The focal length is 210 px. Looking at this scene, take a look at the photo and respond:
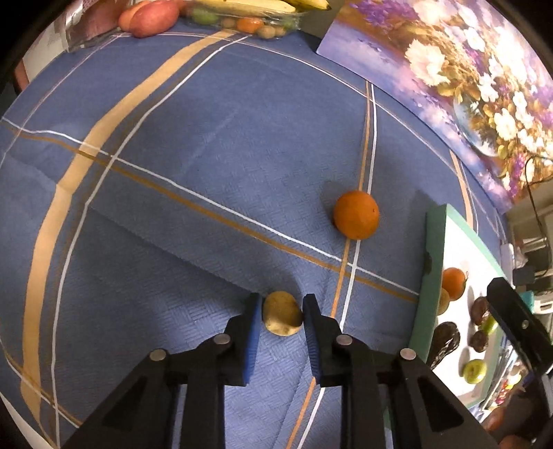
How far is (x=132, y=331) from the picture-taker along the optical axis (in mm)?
98

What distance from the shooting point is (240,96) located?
154mm

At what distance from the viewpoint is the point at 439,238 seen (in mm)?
159

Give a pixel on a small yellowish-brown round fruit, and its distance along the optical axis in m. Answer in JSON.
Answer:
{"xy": [282, 313], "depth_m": 0.110}

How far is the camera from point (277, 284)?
0.430 feet

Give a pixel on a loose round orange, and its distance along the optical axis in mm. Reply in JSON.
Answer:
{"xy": [356, 215], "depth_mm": 132}

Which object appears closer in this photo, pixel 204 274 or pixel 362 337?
pixel 204 274

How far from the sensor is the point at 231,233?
12.9cm

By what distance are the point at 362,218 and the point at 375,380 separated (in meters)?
0.103

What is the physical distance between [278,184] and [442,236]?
0.158 metres

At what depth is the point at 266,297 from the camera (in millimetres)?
127

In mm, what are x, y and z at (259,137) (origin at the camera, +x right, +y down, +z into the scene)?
(-15, -82, 150)

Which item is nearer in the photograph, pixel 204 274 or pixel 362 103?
pixel 204 274

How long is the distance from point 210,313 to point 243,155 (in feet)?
0.358

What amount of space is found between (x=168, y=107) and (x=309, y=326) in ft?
0.625

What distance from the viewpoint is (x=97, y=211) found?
0.340 ft

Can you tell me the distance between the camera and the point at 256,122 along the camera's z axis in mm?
153

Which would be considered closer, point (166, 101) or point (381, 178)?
point (166, 101)

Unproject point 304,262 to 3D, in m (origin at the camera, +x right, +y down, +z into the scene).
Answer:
(0.016, 0.013, 0.139)
